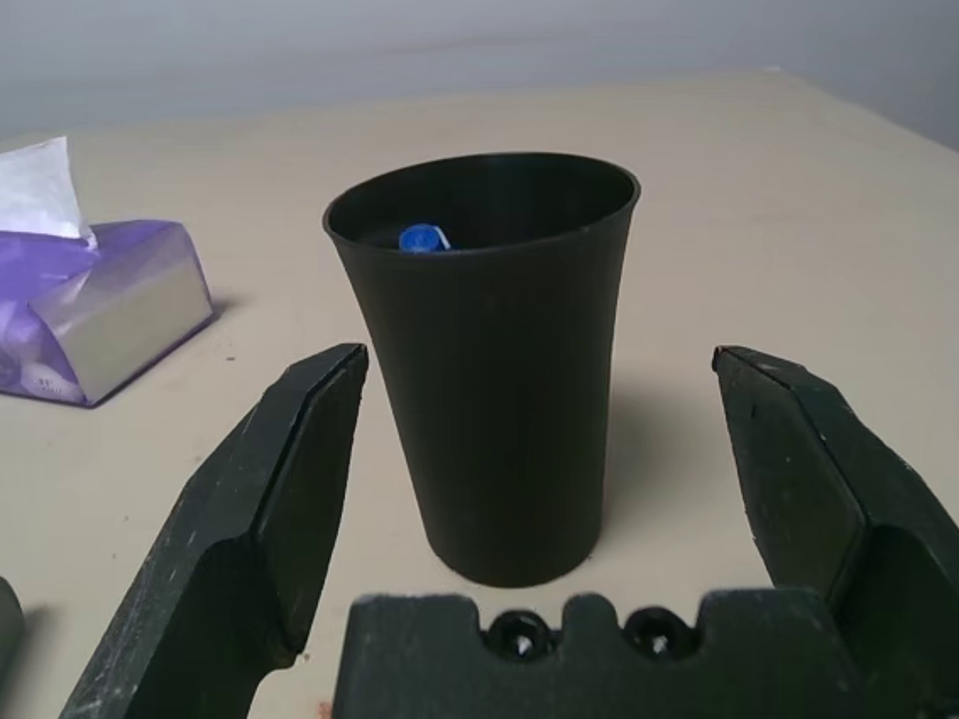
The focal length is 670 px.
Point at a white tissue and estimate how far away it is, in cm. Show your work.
Position in the image: (19, 190)
Edges: (23, 232), (27, 147)
Apparent size = sqrt((27 - 23)**2 + (232 - 147)**2) = 85 px
Real size ~ 4.4 cm
Depth = focal length * real size / apparent size = 670 * 4.4 / 85 = 34.7 cm
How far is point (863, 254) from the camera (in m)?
0.391
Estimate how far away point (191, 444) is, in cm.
28.9
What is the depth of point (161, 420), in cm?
30.8
